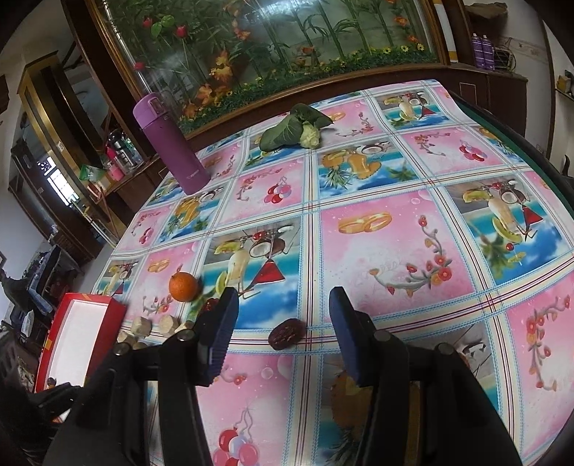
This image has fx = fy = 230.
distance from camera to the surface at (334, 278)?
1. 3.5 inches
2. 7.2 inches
2
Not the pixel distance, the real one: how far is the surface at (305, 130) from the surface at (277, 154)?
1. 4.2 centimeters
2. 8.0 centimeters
2
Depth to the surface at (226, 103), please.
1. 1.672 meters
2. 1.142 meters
2
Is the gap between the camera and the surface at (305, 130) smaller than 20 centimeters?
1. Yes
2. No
2
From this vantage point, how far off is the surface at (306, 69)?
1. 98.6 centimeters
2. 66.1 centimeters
1
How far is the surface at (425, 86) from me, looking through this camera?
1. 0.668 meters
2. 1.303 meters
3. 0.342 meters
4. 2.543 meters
3
